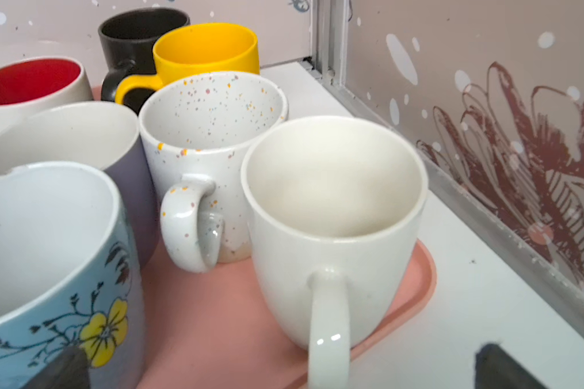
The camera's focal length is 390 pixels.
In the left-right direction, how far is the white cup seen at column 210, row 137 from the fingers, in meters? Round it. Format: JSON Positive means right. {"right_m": -0.05}
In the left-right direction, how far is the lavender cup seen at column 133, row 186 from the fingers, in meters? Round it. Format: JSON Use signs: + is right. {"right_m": -0.08}
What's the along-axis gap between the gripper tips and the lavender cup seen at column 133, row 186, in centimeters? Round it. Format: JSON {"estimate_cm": 13}
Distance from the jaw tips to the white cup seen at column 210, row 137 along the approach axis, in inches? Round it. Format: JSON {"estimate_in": 8}
